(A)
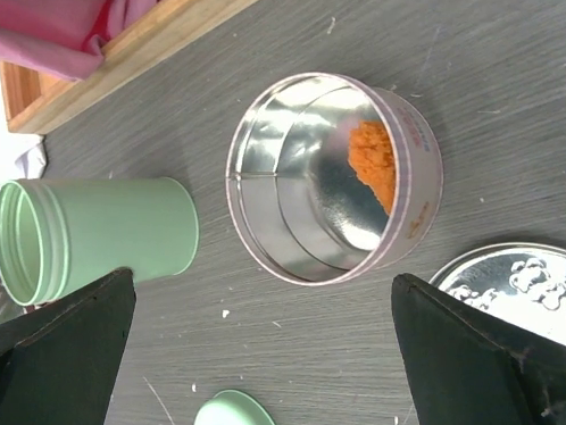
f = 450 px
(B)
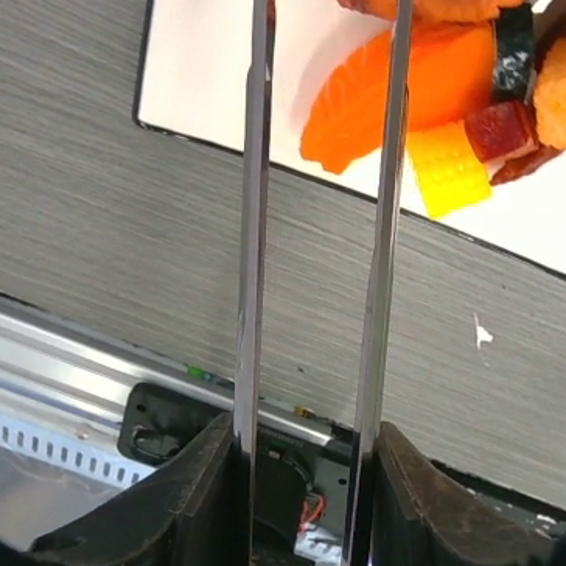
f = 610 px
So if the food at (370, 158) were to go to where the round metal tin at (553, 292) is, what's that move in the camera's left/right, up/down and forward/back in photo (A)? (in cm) Right: 9.9cm; down: 8.0cm; back: 2.3cm.
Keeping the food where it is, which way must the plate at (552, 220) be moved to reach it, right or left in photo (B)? Left.
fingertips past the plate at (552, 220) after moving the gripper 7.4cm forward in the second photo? No.
